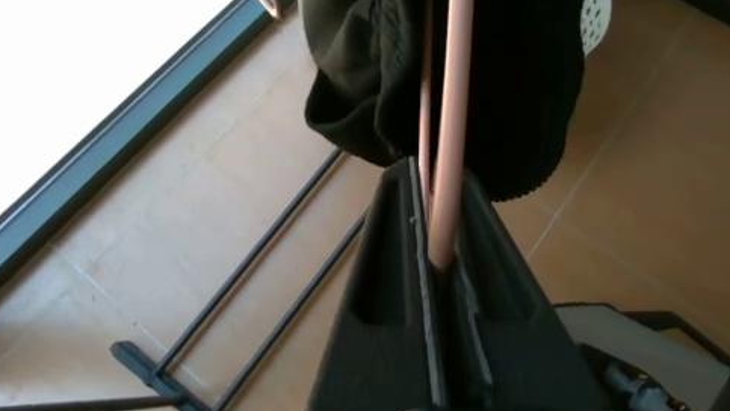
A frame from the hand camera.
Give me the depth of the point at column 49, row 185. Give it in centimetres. Roughly 124.6 centimetres from the viewpoint.
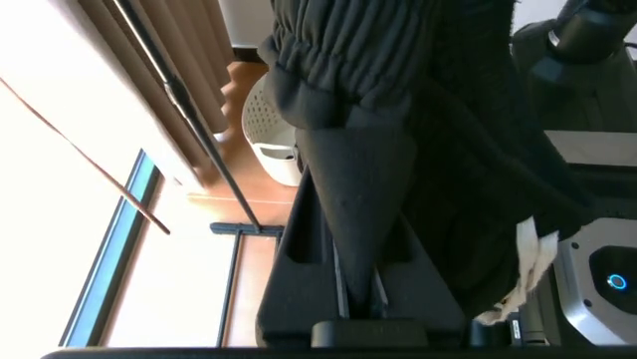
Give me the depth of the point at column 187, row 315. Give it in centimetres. Roughly 115.0 centimetres from the viewpoint.
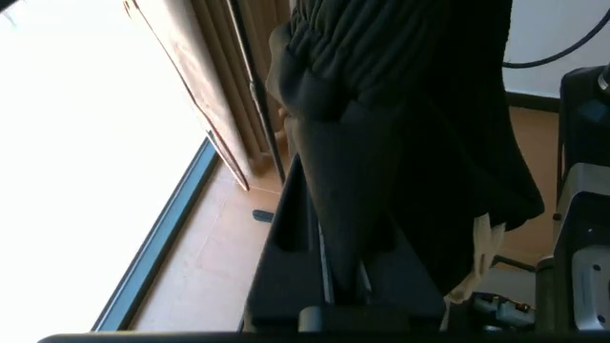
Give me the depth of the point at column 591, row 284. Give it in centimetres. Roughly 37.9 centimetres from the viewpoint.
